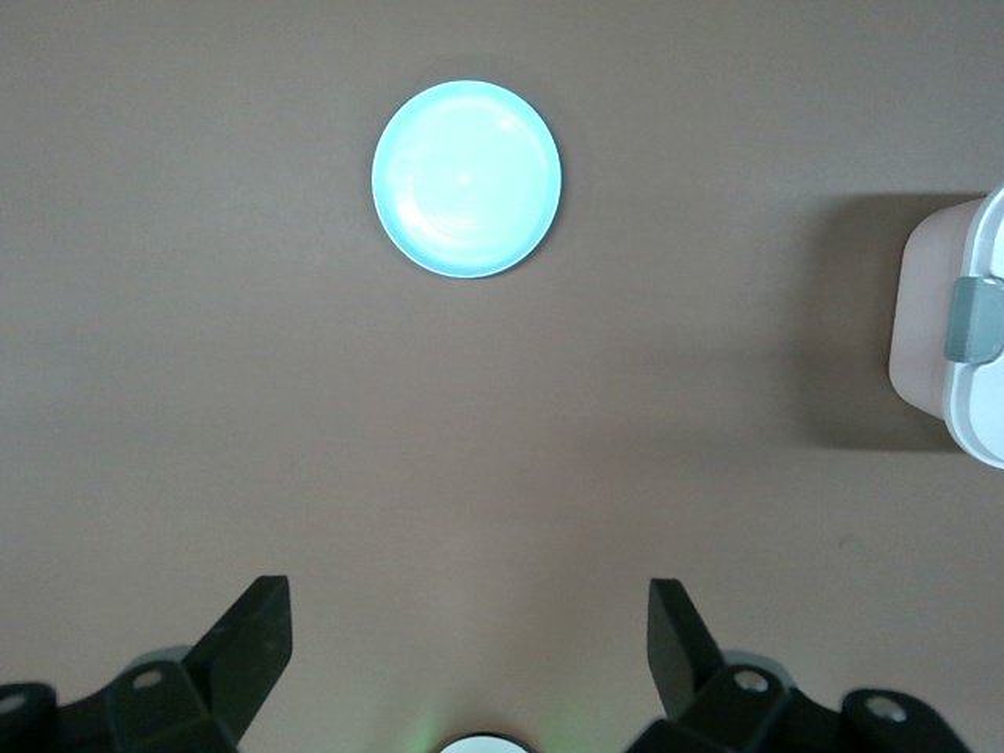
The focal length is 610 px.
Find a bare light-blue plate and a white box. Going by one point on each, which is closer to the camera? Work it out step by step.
Bare light-blue plate: pixel (466, 179), depth ≈ 60.0 cm
White box: pixel (960, 336), depth ≈ 46.2 cm
Depths: 46.2 < 60.0
Answer: white box
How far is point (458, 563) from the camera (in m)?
0.68
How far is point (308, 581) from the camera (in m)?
0.70
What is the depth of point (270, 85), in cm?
60.2
